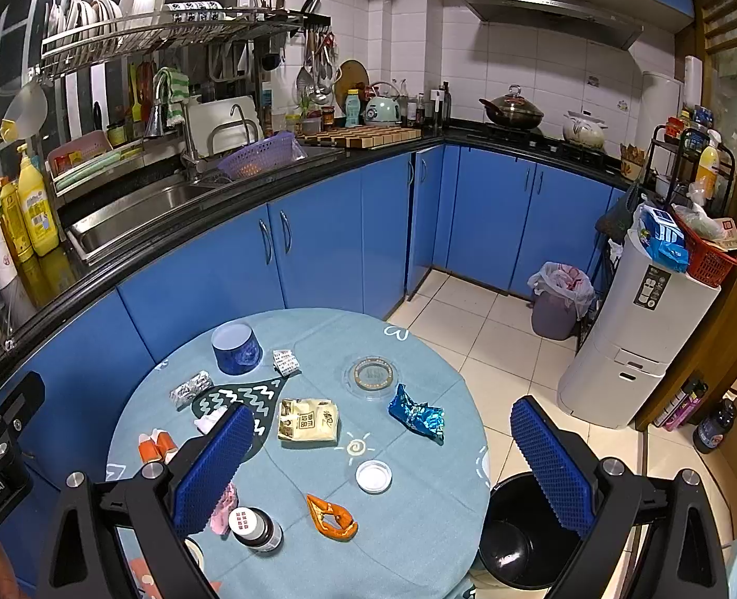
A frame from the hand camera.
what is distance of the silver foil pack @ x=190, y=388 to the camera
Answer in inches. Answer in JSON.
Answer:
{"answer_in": 16.3}
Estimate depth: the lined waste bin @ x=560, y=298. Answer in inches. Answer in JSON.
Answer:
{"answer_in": 48.3}
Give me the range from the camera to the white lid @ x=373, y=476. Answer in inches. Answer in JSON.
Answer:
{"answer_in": 13.1}
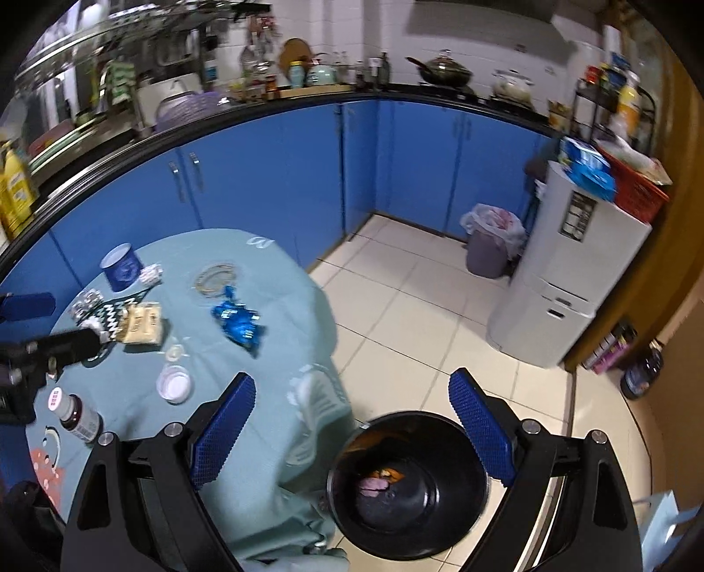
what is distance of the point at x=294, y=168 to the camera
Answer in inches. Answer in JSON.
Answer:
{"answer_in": 35.2}
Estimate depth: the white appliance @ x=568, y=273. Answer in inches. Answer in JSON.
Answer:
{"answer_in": 24.2}
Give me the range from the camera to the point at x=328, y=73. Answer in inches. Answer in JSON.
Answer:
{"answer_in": 43.6}
